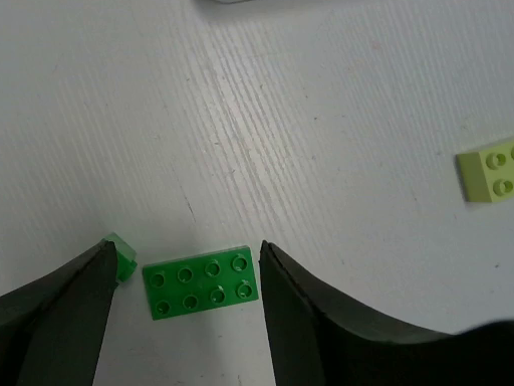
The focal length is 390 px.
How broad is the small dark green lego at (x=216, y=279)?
~3.1 cm
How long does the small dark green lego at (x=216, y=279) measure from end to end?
~6.3 cm
